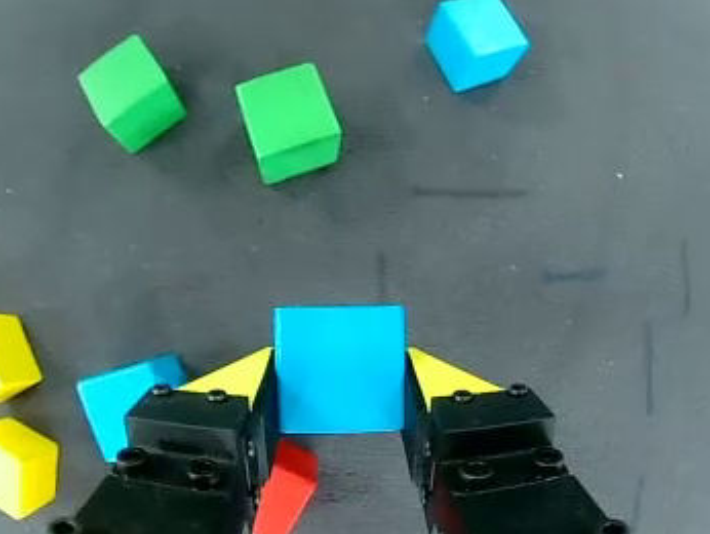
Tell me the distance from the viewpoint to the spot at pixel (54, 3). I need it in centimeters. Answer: 16.3 cm
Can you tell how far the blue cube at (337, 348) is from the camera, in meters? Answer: 0.103 m
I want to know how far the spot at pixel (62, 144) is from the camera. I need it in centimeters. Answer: 15.6 cm
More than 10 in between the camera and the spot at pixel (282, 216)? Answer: nope
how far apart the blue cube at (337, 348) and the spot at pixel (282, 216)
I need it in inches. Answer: 2.9 in
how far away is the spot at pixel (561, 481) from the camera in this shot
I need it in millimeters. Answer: 60 mm
